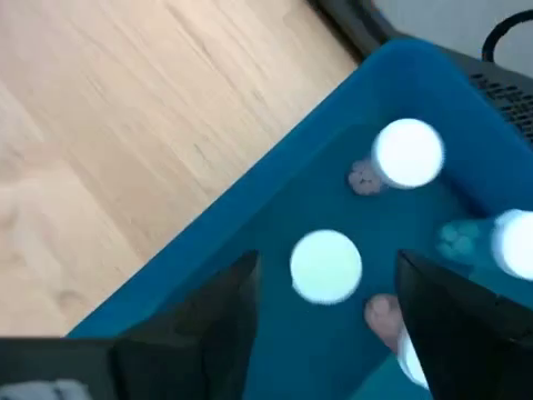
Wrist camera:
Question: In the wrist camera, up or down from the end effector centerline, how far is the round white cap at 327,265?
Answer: 12 mm down

